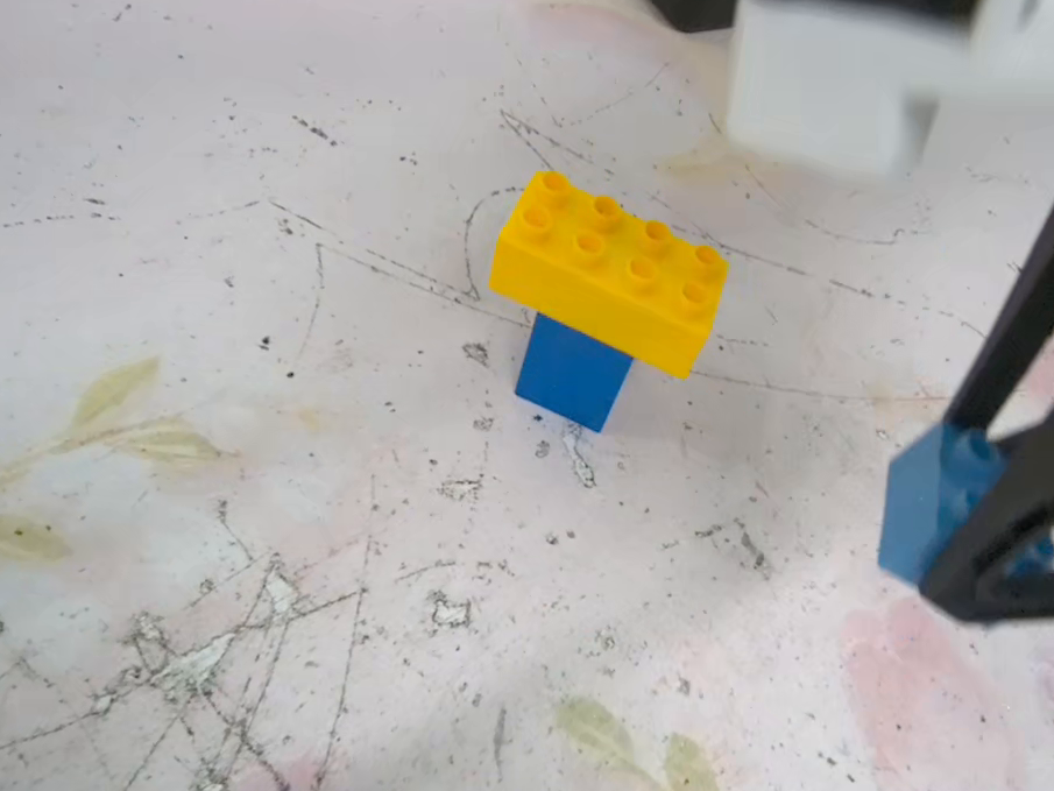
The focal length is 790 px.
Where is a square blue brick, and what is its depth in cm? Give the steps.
Position in the image: (572, 367)
Edge pixels: (525, 353), (616, 395)
Apparent span = √((616 − 525)² + (395 − 353)²) = 100 px
True span ≈ 3.1 cm
Distance = focal length × true span / apparent span = 790 × 3.1 / 100 = 24.5 cm
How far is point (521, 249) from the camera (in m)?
0.22
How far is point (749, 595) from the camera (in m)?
0.25
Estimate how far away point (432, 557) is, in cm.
22.7
